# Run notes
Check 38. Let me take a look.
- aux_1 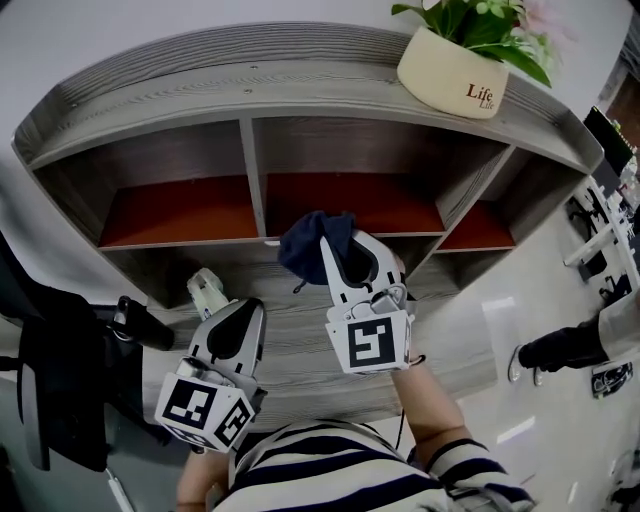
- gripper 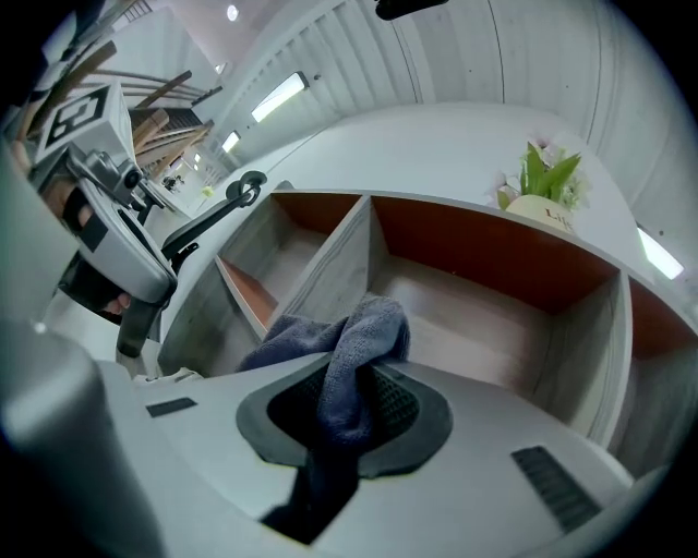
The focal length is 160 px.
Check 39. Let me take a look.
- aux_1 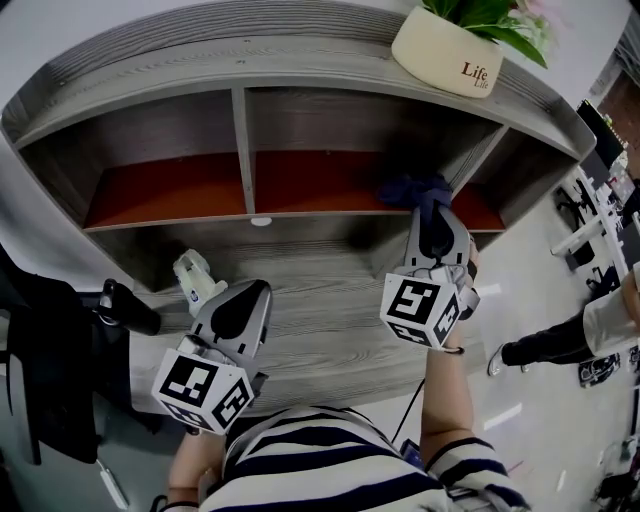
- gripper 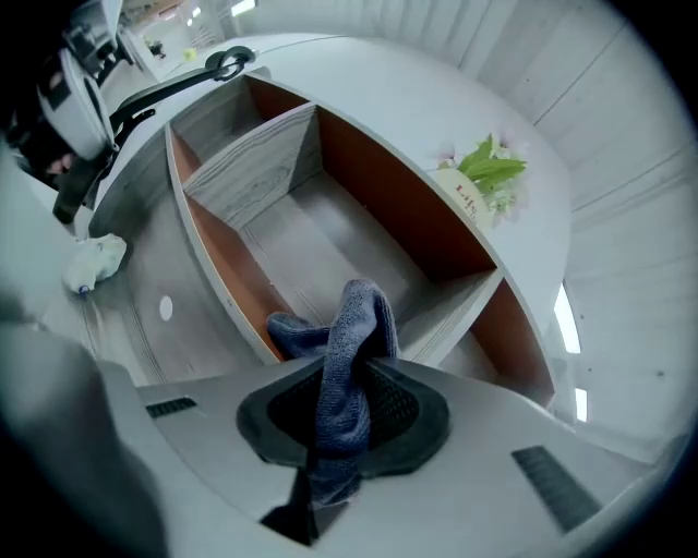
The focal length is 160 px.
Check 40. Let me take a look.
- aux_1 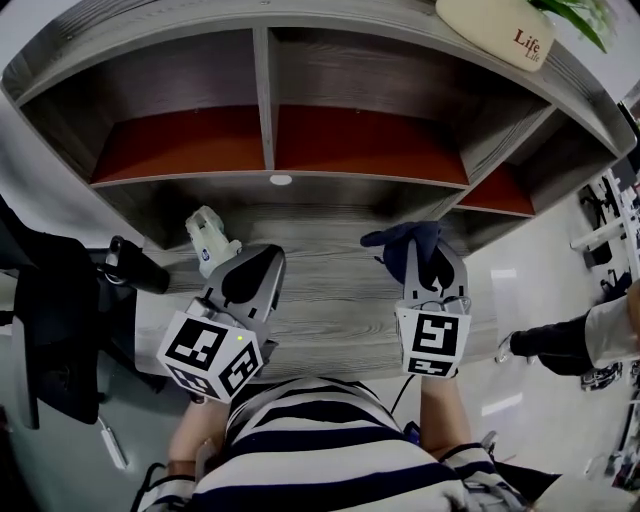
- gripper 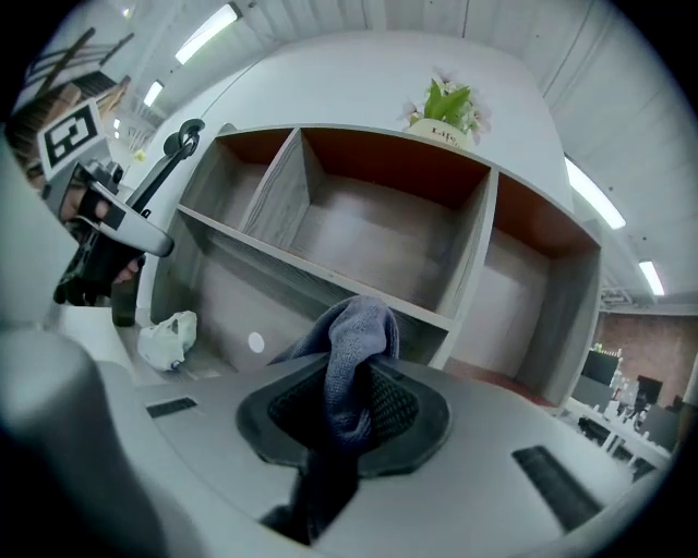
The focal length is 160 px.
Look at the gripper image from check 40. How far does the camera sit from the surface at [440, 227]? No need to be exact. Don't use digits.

two hundred eighty-eight millimetres

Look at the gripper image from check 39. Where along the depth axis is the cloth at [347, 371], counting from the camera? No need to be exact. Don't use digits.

ninety millimetres

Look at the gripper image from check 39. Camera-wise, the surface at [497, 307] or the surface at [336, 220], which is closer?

the surface at [497, 307]

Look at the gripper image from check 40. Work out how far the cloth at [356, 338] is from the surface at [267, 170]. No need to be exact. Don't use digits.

two hundred seventy-five millimetres

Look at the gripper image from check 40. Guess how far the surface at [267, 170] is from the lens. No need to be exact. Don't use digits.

two hundred twenty-two millimetres

